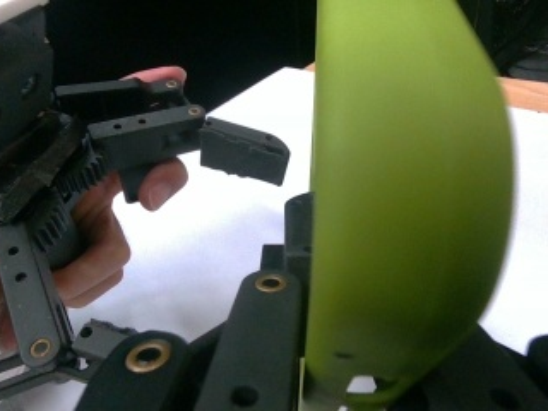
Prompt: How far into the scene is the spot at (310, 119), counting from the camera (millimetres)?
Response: 476

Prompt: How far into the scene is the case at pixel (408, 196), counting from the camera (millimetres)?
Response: 39

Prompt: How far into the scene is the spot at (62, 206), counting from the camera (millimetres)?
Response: 146

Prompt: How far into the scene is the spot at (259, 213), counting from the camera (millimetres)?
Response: 365

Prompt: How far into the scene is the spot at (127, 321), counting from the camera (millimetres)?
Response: 311

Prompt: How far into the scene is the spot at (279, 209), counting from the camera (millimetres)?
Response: 359

